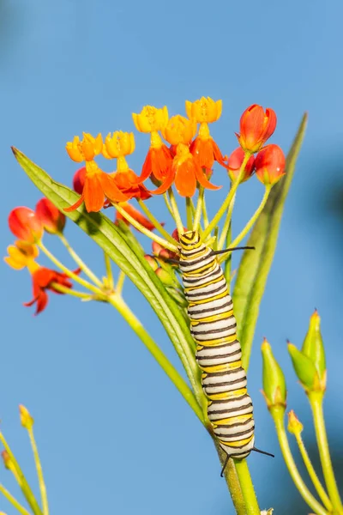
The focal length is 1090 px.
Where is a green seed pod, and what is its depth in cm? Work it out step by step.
Position in the image: (273, 379)
Opposite edges: (265, 339), (282, 412)
Size in the image = sqrt((282 - 265)^2 + (412 - 339)^2) = 75 px
Physical size ≈ 1.4 cm
Distance from the camera = focal length * physical size / size in the image = 1090 * 1.4 / 75 = 20.3 cm
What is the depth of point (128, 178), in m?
0.21
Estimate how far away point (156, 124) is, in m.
0.22
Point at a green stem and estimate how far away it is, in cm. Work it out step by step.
Position in the image: (156, 354)
Opposite edges: (111, 295), (204, 422)
Size in the image = sqrt((204 - 111)^2 + (422 - 295)^2) = 157 px
Physical size ≈ 2.9 cm
Distance from the camera = focal length * physical size / size in the image = 1090 * 2.9 / 157 = 20.1 cm
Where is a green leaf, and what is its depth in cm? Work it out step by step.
Position in the image: (124, 262)
Opposite edges: (15, 148), (201, 404)
Size in the image = sqrt((201 - 15)^2 + (404 - 148)^2) = 316 px
Physical size ≈ 6.0 cm
Distance from the camera = focal length * physical size / size in the image = 1090 * 6.0 / 316 = 20.7 cm
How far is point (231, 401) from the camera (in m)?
0.19
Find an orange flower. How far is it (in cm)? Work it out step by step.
Position in the image: (157, 146)
Opposite edges: (150, 106), (159, 182)
Size in the image = sqrt((159 - 150)^2 + (182 - 106)^2) = 77 px
Physical size ≈ 1.5 cm
Distance from the camera = focal length * physical size / size in the image = 1090 * 1.5 / 77 = 21.2 cm
